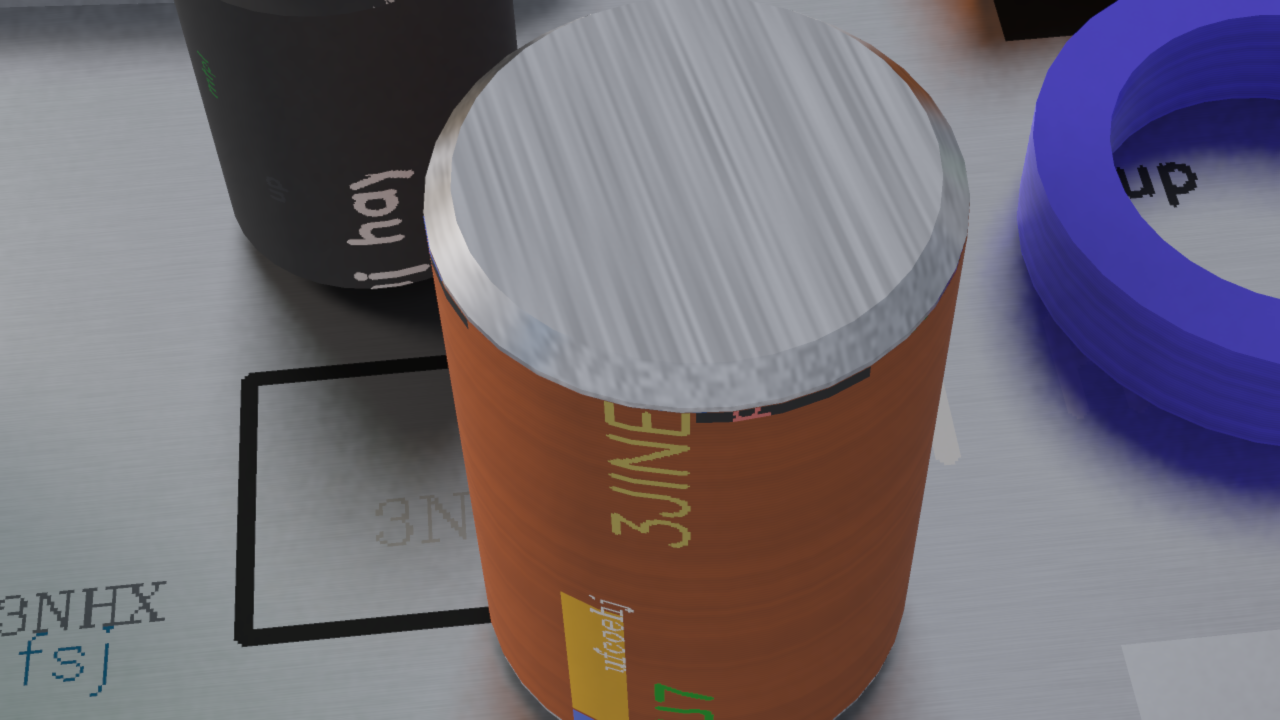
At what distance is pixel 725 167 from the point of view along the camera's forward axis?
0.873 ft

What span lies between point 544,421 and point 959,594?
0.393ft

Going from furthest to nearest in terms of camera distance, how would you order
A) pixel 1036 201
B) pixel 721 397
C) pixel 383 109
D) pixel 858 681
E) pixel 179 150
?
pixel 179 150, pixel 1036 201, pixel 383 109, pixel 858 681, pixel 721 397

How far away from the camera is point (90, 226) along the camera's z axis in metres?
0.41

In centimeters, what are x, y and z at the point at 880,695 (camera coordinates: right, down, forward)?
(4.1, 5.8, 34.0)

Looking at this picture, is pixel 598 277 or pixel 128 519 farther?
pixel 128 519

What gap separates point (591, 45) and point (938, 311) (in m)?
0.06

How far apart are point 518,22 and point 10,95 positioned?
11.2 cm

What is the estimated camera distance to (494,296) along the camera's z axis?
25.5cm

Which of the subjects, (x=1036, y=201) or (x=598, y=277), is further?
(x=1036, y=201)

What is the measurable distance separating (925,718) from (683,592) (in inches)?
2.91

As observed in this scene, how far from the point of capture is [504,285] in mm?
255

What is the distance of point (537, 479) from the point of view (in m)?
0.27

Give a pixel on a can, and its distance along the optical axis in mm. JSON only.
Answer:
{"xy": [696, 353], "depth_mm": 247}

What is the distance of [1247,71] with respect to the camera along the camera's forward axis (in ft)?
1.36

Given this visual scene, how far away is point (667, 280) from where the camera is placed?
0.26 m

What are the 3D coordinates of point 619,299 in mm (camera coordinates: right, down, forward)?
(-3, -8, 253)

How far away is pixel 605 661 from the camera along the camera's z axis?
0.31 m
